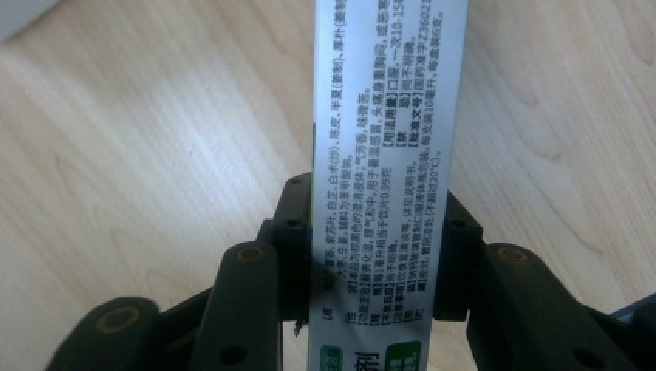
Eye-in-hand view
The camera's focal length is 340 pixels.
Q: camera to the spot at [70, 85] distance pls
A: about 16.4 centimeters
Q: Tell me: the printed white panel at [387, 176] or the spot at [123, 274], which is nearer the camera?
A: the printed white panel at [387, 176]
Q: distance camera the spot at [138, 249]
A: about 18.7 centimeters
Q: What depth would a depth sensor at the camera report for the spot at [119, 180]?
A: about 17.7 centimeters
